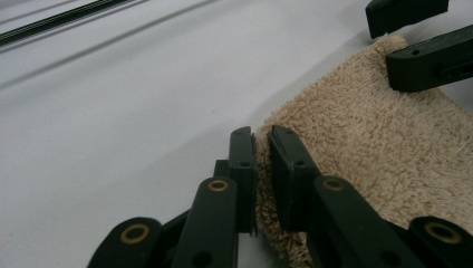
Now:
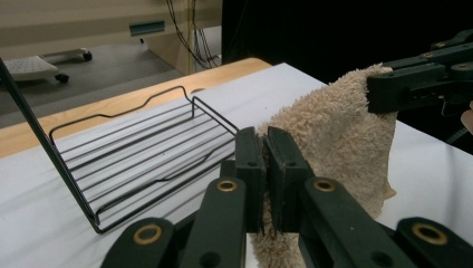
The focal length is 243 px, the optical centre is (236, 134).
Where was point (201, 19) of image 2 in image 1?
out of view
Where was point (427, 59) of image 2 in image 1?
moved
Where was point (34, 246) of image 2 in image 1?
out of view
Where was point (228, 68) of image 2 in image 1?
out of view
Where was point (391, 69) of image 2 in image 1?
moved
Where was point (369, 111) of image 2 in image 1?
moved
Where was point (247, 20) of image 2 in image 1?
out of view
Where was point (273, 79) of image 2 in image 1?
out of view
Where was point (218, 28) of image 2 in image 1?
out of view
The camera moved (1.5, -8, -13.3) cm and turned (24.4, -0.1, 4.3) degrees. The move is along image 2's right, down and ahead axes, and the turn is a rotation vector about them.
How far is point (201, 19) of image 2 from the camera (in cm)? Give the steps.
Match in image 1: out of view, so can't triangulate
Depth by eye ≈ 157.7 cm
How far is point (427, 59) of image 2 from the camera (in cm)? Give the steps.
Match in image 1: it moved, so can't triangulate
Depth by eye ≈ 15.7 cm
